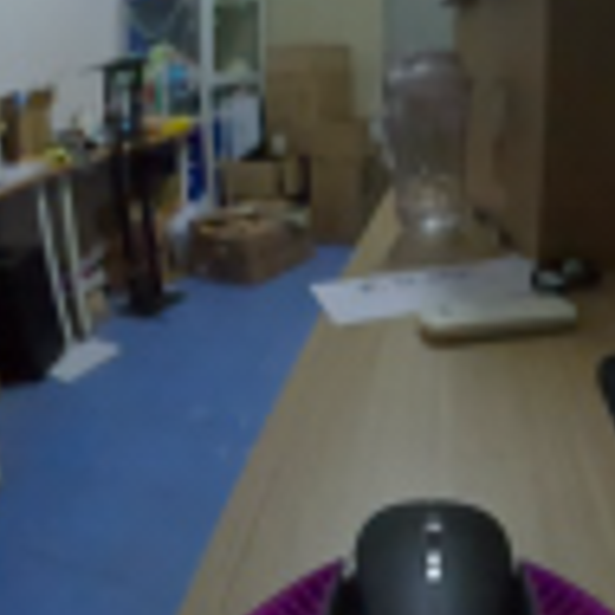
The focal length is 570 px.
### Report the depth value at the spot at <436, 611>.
About 0.12 m.

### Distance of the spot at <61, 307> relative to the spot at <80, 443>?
About 0.78 m.

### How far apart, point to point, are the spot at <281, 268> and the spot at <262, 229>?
About 0.25 m.

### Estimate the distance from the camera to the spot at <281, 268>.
About 2.92 m.

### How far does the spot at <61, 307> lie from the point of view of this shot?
About 2.18 m.

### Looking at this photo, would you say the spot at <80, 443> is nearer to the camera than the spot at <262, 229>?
Yes.

